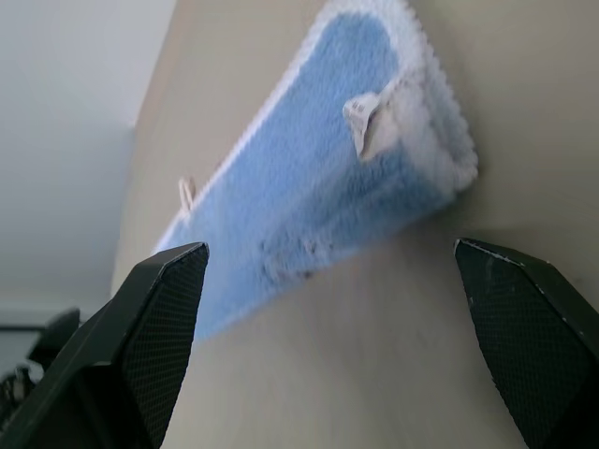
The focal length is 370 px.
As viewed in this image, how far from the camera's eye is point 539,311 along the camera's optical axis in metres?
0.066

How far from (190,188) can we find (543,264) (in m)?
0.254

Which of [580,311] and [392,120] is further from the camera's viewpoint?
[392,120]

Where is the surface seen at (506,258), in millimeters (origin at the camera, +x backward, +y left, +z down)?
(-74, -43, 7)

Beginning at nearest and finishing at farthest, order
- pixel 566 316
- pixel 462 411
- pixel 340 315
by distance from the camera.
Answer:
pixel 566 316
pixel 462 411
pixel 340 315

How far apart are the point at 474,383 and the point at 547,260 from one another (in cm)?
3.3

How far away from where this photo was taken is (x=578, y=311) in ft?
0.204

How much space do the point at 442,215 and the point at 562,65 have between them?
4.0cm

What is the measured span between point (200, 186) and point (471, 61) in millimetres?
212

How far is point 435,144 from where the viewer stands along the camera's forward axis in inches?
3.49

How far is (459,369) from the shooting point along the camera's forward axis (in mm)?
89

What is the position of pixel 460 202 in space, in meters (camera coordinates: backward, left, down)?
(-0.091, -0.041, -0.005)

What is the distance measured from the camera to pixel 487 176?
87 millimetres

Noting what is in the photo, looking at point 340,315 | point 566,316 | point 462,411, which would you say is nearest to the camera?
point 566,316

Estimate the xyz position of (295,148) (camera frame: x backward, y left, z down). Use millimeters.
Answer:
(-150, 0, -31)

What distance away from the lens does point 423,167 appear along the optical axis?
0.091m

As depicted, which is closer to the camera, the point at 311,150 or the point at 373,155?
the point at 373,155

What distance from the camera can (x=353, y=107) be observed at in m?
0.109

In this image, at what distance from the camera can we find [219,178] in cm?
22.7

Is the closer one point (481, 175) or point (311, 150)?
point (481, 175)

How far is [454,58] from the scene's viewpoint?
94mm
